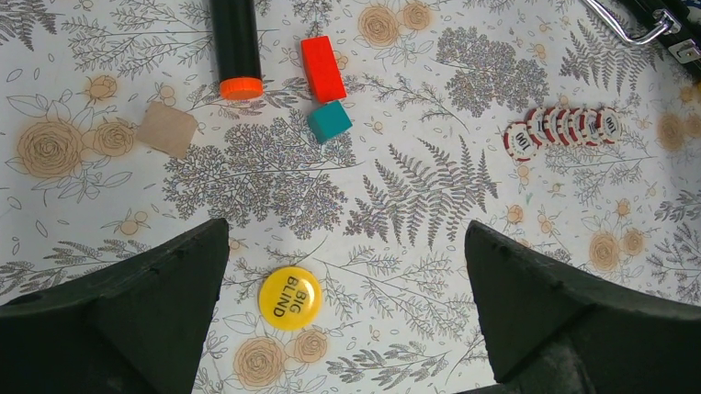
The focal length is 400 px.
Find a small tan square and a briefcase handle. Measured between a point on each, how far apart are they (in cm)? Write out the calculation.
Small tan square: at (167, 129), depth ≈ 27.9 cm
Briefcase handle: at (667, 27), depth ≈ 42.3 cm
Gap across the image ≈ 49.1 cm
Depth gap = 42.3 - 27.9 = 14.4 cm
Distance = sqrt(gap across the image^2 + depth gap^2) = sqrt(49.1^2 + 14.4^2) = 51.2 cm
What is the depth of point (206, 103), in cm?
31.3
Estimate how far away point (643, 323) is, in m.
0.058
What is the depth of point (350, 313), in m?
0.330
